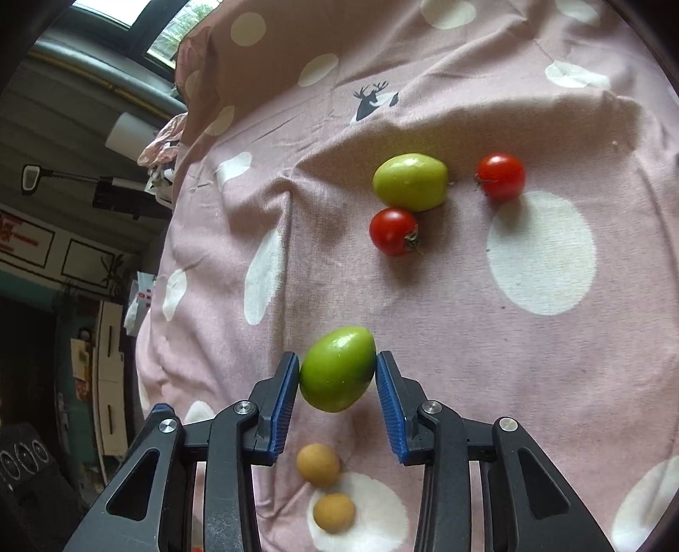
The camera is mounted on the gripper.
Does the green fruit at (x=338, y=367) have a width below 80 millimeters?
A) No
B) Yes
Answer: B
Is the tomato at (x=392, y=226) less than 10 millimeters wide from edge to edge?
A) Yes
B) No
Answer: B
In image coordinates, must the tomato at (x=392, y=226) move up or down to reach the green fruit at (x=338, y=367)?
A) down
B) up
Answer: A
